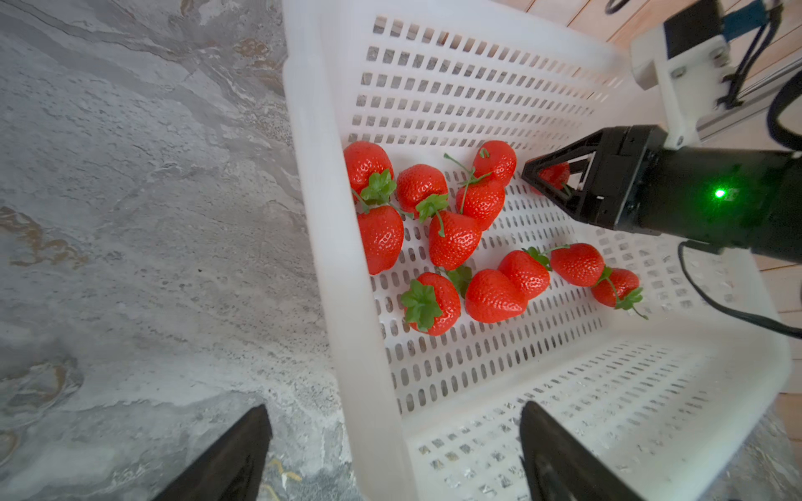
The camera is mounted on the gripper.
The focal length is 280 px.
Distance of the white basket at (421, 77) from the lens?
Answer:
The white basket sits about 17.6 centimeters away.
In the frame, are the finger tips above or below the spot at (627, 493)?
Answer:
The finger tips appear above the spot at (627, 493) in the frame.
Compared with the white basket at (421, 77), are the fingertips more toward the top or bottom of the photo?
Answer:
The fingertips are closer to the bottom edge than the white basket at (421, 77).
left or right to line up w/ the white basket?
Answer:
Confirmed: right.
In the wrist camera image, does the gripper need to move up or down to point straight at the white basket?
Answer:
It's up.
